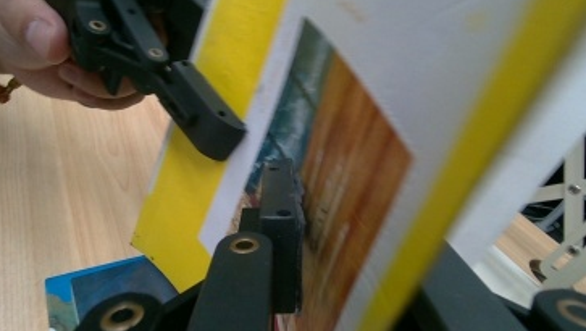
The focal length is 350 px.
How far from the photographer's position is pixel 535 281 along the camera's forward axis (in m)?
0.37

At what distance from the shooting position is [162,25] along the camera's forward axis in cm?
19.0

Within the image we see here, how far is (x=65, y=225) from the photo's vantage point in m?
0.25

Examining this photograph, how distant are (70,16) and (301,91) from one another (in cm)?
11.0

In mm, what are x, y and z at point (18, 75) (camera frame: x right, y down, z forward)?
(-171, -57, 213)

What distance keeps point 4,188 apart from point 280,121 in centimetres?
24.8

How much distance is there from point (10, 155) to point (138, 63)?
0.22m

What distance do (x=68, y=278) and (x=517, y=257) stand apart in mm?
434

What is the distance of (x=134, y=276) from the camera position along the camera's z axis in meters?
0.19

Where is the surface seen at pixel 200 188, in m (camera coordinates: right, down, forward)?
(-0.045, 0.011, 0.171)

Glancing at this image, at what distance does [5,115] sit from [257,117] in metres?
0.31

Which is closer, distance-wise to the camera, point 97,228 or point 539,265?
point 97,228

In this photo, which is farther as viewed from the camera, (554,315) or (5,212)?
(5,212)

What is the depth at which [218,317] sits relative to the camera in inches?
2.00

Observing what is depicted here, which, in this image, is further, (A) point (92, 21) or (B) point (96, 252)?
(B) point (96, 252)

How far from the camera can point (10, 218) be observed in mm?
240

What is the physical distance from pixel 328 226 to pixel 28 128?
1.120ft

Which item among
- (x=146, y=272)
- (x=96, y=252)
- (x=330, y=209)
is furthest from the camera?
(x=96, y=252)

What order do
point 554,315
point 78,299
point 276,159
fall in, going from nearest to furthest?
point 554,315 → point 276,159 → point 78,299

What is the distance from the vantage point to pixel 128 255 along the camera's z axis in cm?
24.8

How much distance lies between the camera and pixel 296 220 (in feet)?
0.25

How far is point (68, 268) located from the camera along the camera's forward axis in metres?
0.23

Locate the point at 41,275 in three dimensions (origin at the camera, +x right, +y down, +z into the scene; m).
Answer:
(-0.160, 0.070, 0.217)
